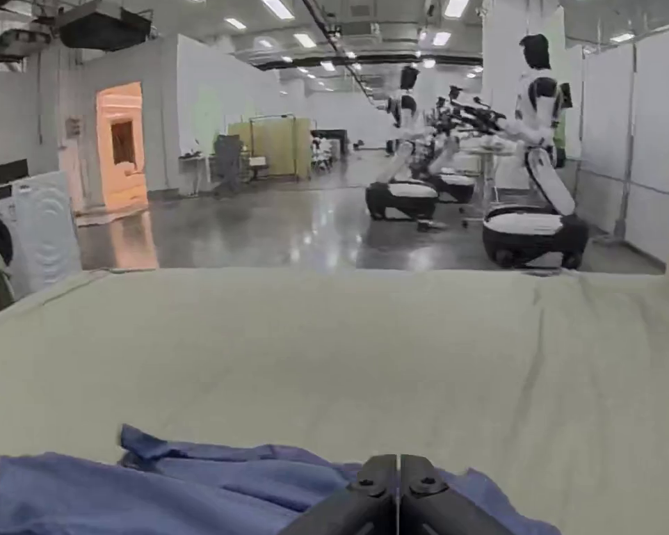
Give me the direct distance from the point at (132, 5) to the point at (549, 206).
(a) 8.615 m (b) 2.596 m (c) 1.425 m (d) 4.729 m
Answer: a
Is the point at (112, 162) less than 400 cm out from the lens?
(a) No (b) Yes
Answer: a
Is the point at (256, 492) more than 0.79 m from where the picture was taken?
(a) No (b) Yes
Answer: a
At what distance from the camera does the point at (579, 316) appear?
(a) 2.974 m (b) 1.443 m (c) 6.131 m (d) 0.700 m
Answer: d
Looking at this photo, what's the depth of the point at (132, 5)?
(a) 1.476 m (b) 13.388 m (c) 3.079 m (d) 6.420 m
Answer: d
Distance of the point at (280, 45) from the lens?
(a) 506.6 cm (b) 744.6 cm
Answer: b
